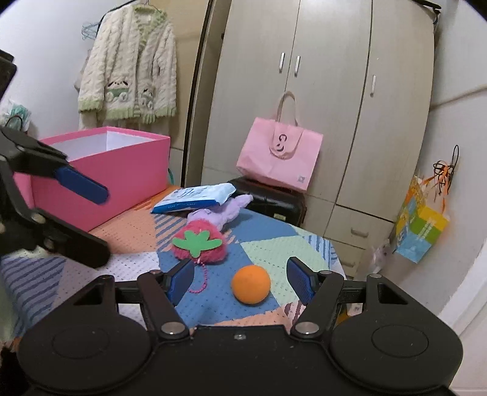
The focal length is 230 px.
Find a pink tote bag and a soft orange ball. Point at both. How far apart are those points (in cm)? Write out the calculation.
Pink tote bag: at (278, 154), depth: about 91.1 cm
Soft orange ball: at (251, 282), depth: about 22.0 cm
Offset in the image plane: about 33.9 cm
Depth offset = 91.1 - 22.0 = 69.1 cm
Distance = sqrt(offset in the image plane^2 + depth offset^2) = sqrt(33.9^2 + 69.1^2) = 77.0 cm
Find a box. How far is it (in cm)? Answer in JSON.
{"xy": [129, 161], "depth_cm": 32.2}
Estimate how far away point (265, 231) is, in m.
0.375
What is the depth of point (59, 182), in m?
0.154
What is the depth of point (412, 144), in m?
0.789
